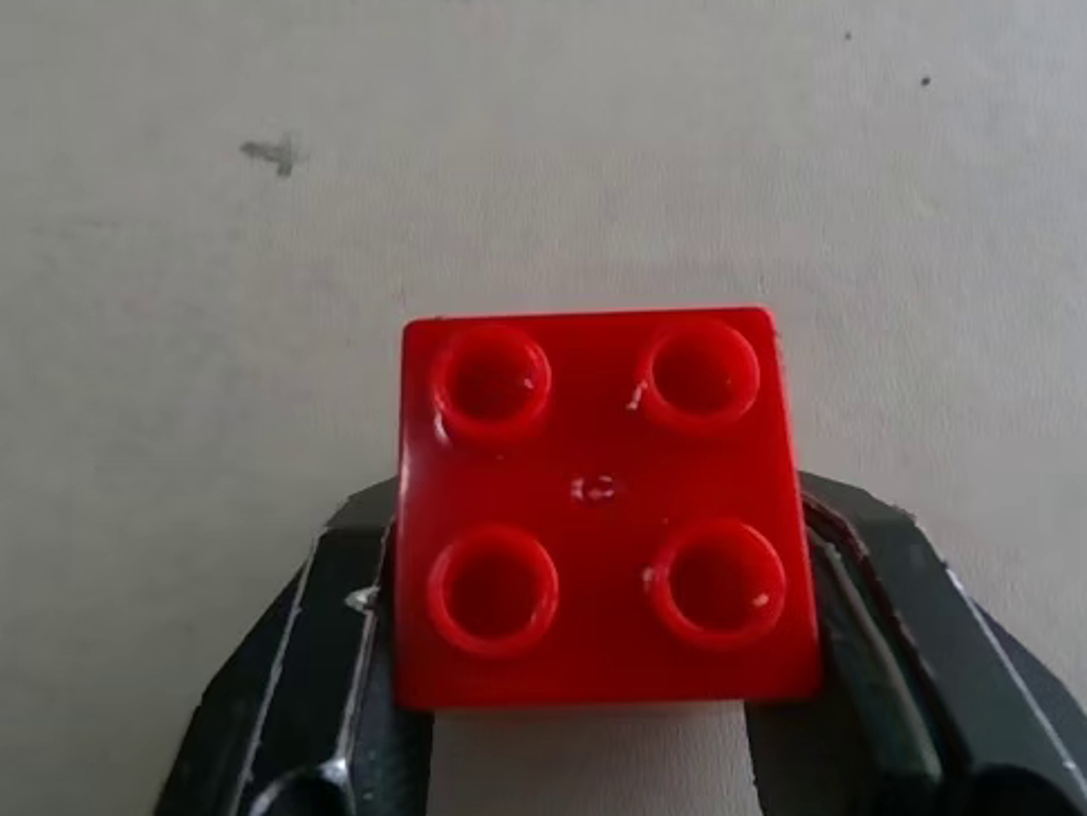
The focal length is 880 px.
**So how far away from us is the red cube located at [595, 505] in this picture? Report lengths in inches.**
3 in

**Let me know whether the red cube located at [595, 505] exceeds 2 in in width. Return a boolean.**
false

